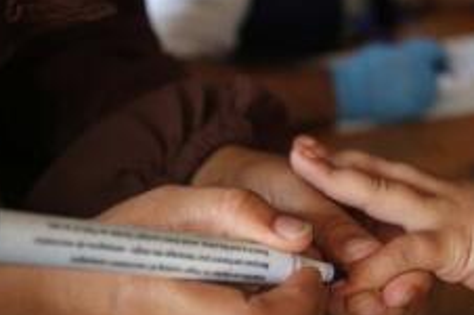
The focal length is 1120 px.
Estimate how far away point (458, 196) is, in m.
0.568
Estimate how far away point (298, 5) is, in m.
0.998
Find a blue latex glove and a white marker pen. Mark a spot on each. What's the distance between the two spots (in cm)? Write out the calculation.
Blue latex glove: at (389, 80), depth ≈ 82.3 cm
White marker pen: at (131, 248), depth ≈ 43.0 cm
Gap across the image ≈ 15.1 cm
Depth gap = 82.3 − 43.0 = 39.3 cm
Straight-line distance = √(gap across the image² + depth gap²) = √(15.1² + 39.3²) = 42.1 cm
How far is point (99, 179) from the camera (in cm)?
58.1
